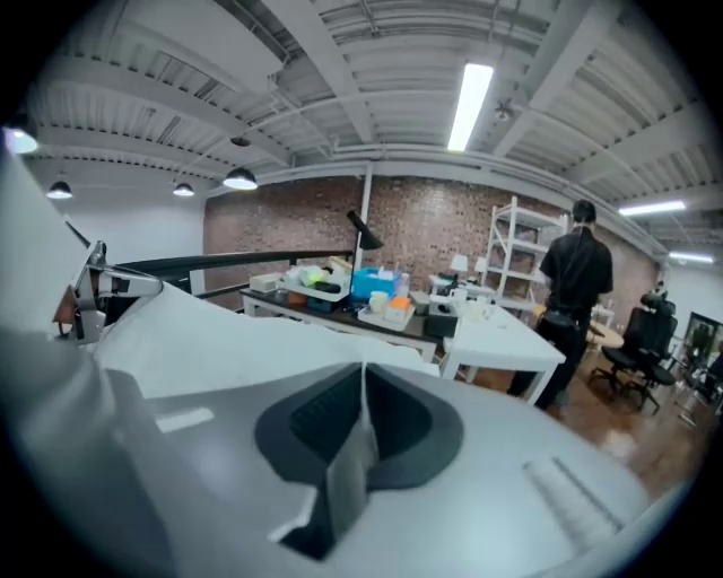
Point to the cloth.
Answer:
[260,348]

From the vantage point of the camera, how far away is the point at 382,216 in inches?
109.97

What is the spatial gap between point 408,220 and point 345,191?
128.8 cm

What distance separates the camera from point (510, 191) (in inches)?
82.26

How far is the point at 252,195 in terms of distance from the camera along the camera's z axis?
3581 mm

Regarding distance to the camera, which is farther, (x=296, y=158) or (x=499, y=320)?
(x=296, y=158)

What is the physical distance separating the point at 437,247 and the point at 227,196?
566.1 centimetres

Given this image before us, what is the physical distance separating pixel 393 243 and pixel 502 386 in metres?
2.45

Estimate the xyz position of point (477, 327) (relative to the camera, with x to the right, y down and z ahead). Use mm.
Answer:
(578, 239, 760)

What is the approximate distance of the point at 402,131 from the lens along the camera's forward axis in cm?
207.6

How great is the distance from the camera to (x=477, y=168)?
7.183 feet

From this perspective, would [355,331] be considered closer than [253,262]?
Yes

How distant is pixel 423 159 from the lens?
94.93 inches

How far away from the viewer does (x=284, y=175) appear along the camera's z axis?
3186mm

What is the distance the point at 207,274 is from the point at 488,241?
769.5 centimetres

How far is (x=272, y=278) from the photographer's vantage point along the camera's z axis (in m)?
1.06

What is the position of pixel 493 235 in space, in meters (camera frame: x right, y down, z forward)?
(2.022, -0.720, 2.248)

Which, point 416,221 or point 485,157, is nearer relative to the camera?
point 485,157
